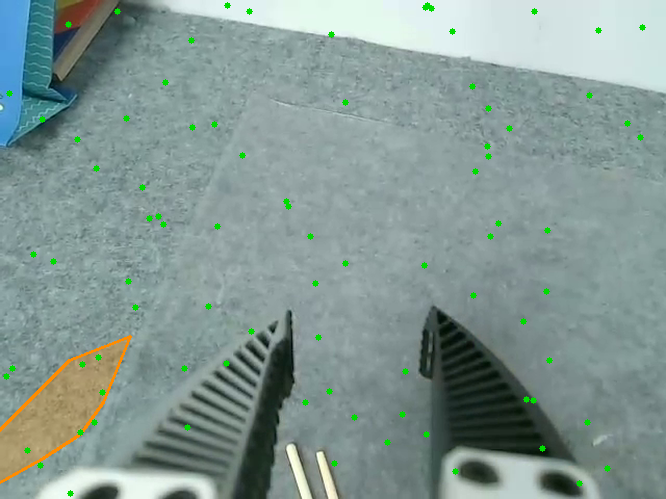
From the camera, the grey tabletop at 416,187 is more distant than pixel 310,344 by 2.4 inches.
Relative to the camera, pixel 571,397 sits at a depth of 11.8 inches.
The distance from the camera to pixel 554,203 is 14.5 inches.
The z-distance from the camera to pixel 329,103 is 16.2 inches.
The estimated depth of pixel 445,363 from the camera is 4.1 inches.
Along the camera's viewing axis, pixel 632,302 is 13.0 inches out.
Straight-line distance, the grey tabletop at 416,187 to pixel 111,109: 10.4 inches.
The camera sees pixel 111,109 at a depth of 15.8 inches.
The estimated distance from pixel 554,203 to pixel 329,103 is 8.0 inches.
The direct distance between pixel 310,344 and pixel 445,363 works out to 8.3 inches.
